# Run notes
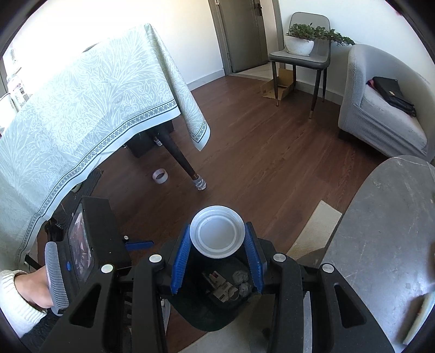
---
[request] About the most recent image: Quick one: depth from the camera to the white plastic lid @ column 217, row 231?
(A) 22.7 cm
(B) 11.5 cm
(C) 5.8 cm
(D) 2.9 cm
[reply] (B) 11.5 cm
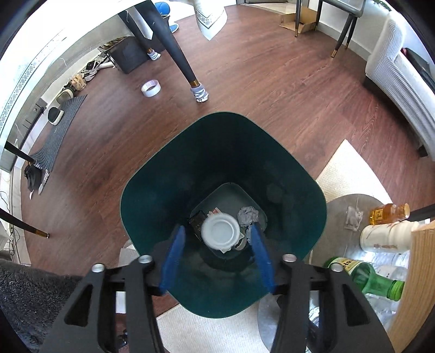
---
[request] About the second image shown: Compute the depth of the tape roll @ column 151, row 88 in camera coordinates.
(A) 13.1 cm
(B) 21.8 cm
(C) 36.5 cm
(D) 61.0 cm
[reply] (D) 61.0 cm
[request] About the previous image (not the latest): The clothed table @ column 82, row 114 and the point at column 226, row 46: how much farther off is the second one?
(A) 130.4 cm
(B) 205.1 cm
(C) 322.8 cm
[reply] (A) 130.4 cm
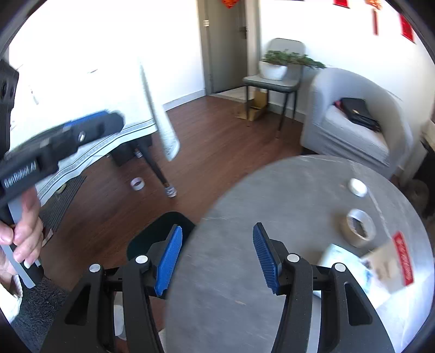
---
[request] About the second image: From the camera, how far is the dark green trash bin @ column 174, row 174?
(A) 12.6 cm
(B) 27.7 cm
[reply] (B) 27.7 cm
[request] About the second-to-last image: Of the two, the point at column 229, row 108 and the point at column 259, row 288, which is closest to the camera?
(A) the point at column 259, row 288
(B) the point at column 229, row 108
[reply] (A) the point at column 259, row 288
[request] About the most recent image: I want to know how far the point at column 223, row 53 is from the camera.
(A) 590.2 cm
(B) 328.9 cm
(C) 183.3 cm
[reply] (C) 183.3 cm
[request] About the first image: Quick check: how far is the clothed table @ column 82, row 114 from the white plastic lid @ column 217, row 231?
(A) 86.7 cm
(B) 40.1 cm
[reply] (B) 40.1 cm
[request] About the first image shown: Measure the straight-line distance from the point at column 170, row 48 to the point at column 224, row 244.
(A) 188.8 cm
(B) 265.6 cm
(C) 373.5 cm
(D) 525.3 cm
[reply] (A) 188.8 cm
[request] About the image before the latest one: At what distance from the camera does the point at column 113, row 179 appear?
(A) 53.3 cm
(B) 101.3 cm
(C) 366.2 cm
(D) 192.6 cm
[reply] (A) 53.3 cm
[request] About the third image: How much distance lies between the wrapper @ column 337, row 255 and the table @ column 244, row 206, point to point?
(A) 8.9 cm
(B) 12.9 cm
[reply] (B) 12.9 cm
